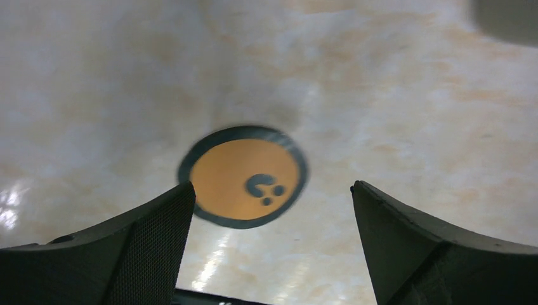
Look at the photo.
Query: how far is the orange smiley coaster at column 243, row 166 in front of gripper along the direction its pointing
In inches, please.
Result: 1.3 in
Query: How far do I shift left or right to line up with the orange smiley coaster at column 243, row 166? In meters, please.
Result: left: 0.021 m
